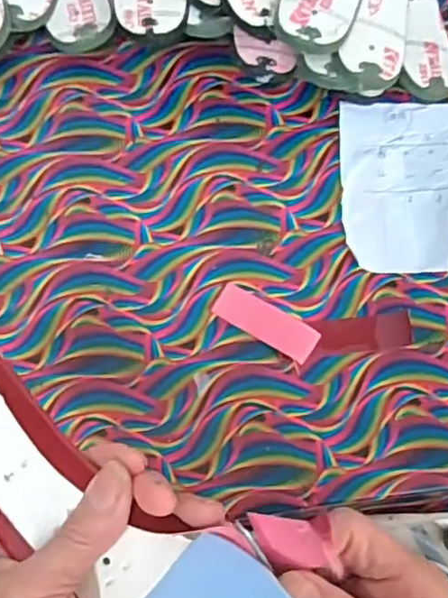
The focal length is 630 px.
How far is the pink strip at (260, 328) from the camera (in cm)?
41.3
